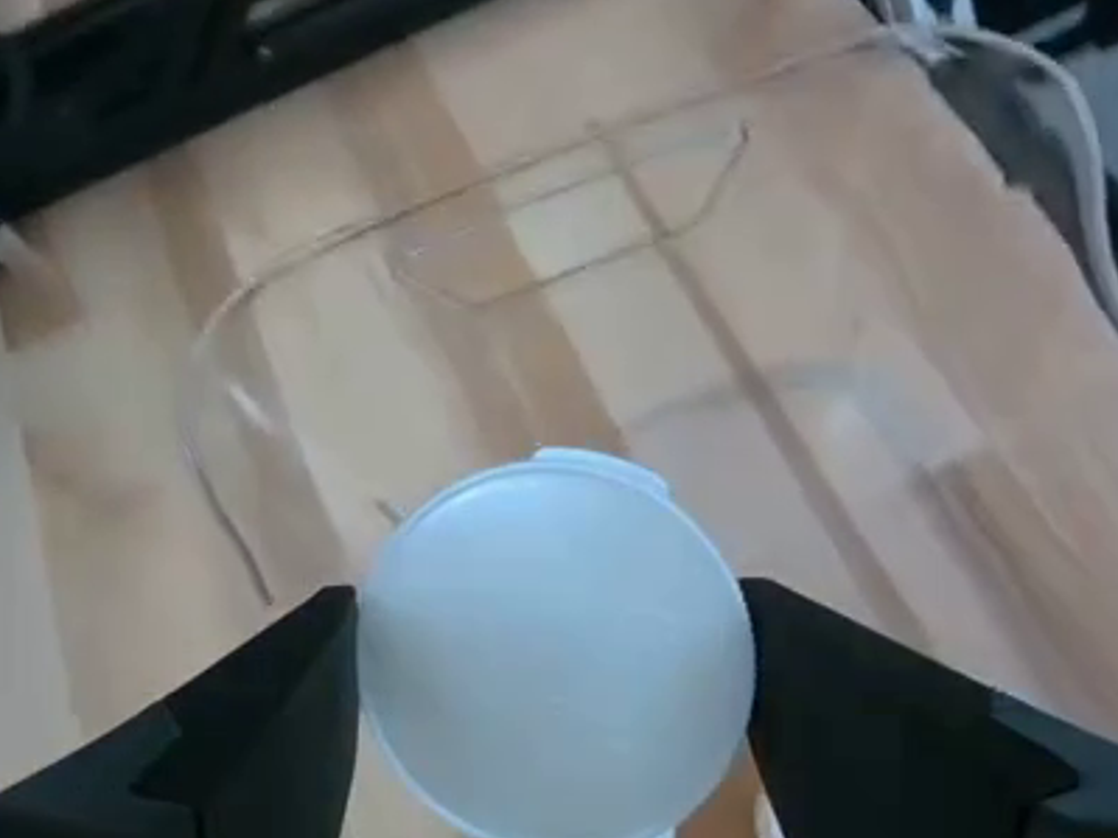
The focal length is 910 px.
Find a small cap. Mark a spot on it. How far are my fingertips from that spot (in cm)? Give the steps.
Where the fingertips would meet: at (543, 625), depth ≈ 11.0 cm
Small cap: at (553, 620), depth ≈ 10.0 cm
Forward = object depth - fingertip depth = 10.0 - 11.0 = -1.0 cm
Right of the fingertips ≈ 0.0 cm
Down from the fingertips ≈ -0.2 cm
Straight-line distance = sqrt(forward^2 + right^2 + down^2) = sqrt((-1.0)^2 + 0.0^2 + (-0.2)^2) = 1.0 cm
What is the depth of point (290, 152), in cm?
32.8
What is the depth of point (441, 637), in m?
0.10
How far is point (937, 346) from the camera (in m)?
0.25
